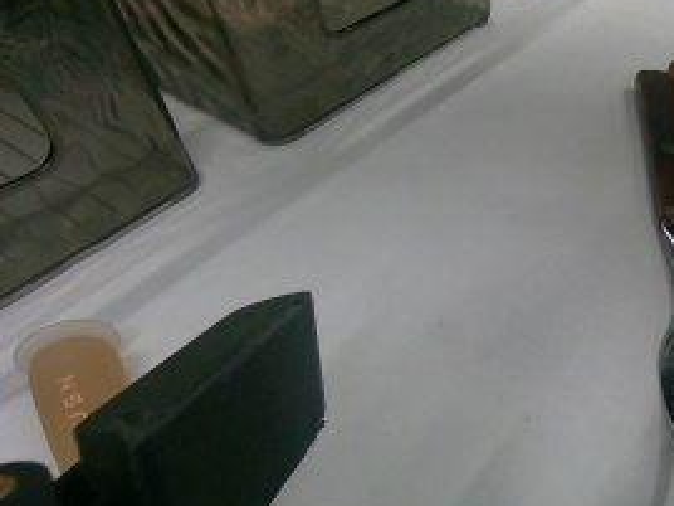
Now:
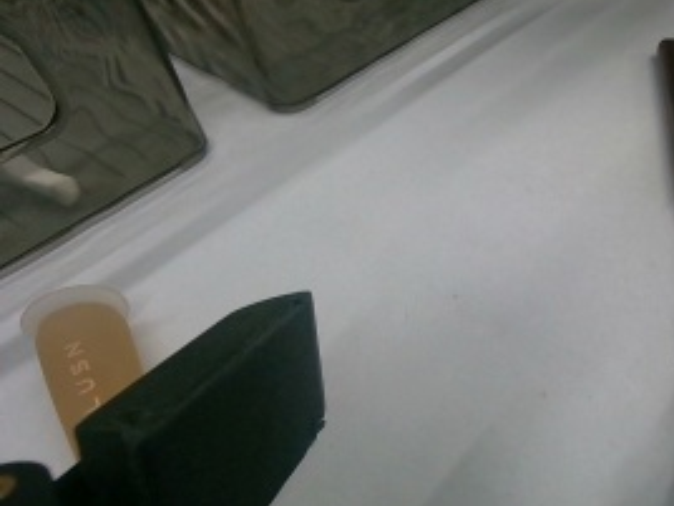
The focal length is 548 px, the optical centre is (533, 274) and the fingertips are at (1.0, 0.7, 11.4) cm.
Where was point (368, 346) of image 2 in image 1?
[357, 372]
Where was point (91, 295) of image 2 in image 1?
[83, 329]
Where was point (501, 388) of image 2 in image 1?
[486, 412]
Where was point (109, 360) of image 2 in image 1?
[102, 393]
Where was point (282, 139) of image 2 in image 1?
[272, 170]
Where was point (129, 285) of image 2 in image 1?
[121, 318]
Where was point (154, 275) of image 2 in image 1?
[146, 307]
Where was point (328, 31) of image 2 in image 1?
[316, 66]
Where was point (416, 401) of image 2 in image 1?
[404, 425]
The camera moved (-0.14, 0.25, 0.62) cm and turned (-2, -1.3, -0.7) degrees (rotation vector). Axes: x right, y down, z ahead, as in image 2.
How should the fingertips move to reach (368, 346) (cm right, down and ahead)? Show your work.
Match in image 1: (357, 372)
Lens distortion: small
Corrected for the turn = (357, 372) rotated by (2, 1.3, 0.7) degrees = (370, 350)
Shift in y = 350 − 346 = 4 px, too small to triangulate
Depth by eye ≈ 15.0 cm
Right of the camera = (x − centre x) × depth / focal length = (368 − 533) × 15.0 / 548 = -4.5 cm
Down from the camera = (y − centre y) × depth / focal length = (346 − 274) × 15.0 / 548 = 2.0 cm
From the fingertips = (right, down, depth) − fingertips = (-4.5, 2.0, 15.0) − (1.0, 0.7, 11.4) = (-5.5, 1.3, 3.6) cm
Is that point where the fingertips would close? no
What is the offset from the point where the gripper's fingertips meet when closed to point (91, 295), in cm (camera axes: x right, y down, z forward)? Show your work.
Match in image 1: (83, 329)
Lens distortion: small
Corrected for the turn = (83, 329) rotated by (2, 1.3, 0.7) degrees = (104, 304)
Shift in x = 104 − 91 = 13 px
Pixels from centre = 104 − 533 = -429 px
Depth = (focal length × move right − pixels from centre × move ahead) / shift = (548 × (-0.14) − (-429) × 0.62) / 13 = (-76.72 − (-265.98)) / 13 = 189.26 / 13 = 14.6 cm
Right of the camera = (x − centre x) × depth / focal length = (91 − 533) × 14.6 / 548 = -11.8 cm
Down from the camera = (y − centre y) × depth / focal length = (295 − 274) × 14.6 / 548 = 0.6 cm
From the fingertips = (right, down, depth) − fingertips = (-11.8, 0.6, 14.6) − (1.0, 0.7, 11.4) = (-12.8, -0.1, 3.2) cm
Is that point where the fingertips would close? no
